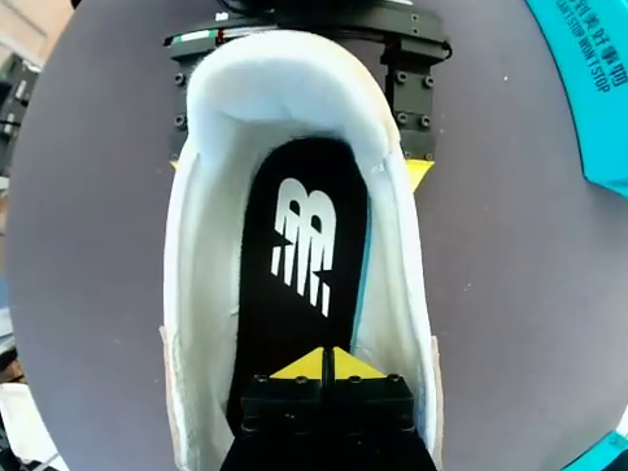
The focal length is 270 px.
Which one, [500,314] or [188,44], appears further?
[500,314]

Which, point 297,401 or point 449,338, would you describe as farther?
point 449,338

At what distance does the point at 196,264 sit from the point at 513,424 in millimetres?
289

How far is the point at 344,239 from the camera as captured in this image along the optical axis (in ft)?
0.37

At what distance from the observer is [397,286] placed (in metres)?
0.08

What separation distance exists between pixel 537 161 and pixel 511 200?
0.05 metres

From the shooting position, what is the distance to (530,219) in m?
0.16

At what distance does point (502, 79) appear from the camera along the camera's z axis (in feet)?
0.55

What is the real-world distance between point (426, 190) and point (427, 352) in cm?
11.6

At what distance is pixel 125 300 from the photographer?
0.16 metres

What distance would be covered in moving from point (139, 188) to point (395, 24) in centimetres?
18.5

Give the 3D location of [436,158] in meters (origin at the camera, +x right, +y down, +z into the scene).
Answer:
(0.081, -0.052, 0.164)

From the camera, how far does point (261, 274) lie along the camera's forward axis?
11.7 centimetres

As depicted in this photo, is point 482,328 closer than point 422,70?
No

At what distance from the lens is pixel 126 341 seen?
0.531 feet

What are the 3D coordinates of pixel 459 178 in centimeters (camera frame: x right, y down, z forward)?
(9.8, -4.0, 16.4)

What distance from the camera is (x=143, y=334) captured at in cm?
16.2
